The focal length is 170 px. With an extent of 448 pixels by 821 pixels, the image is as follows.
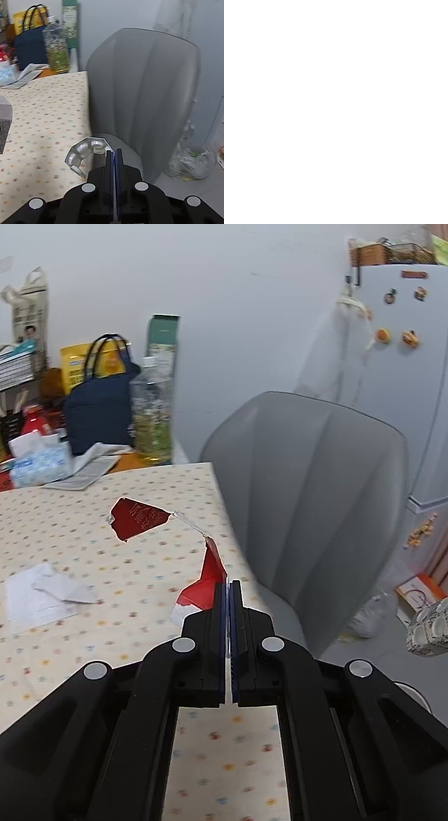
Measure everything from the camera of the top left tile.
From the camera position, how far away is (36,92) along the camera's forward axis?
0.543 meters

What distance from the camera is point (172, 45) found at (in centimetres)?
48.2

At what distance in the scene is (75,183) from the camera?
0.921ft

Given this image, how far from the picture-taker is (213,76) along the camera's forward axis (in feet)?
2.791

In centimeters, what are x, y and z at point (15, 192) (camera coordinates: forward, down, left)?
(25.7, 15.3, 18.2)

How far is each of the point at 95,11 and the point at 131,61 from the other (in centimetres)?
54.5

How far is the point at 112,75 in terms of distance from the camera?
26.47 inches

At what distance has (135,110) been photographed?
653 mm

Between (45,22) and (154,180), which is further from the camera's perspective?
(45,22)

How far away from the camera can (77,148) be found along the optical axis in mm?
127

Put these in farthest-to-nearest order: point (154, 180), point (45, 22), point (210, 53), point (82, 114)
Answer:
point (210, 53)
point (45, 22)
point (154, 180)
point (82, 114)

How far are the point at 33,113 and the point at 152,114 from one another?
0.380 m

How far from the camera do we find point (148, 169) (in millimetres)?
567

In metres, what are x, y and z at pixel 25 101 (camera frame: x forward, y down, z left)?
(0.501, -0.035, 0.282)

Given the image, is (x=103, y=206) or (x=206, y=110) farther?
(x=206, y=110)

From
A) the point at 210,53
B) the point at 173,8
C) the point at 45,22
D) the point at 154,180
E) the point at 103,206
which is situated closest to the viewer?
the point at 103,206

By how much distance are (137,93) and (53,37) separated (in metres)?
0.385

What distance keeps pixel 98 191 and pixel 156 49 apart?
54.8 centimetres

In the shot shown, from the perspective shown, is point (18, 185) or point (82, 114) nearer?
point (18, 185)

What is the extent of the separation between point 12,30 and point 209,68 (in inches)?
47.25

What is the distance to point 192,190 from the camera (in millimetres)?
935

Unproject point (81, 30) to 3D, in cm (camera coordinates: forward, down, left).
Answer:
(96.5, -50.9, 18.8)

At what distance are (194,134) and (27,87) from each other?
112.3cm
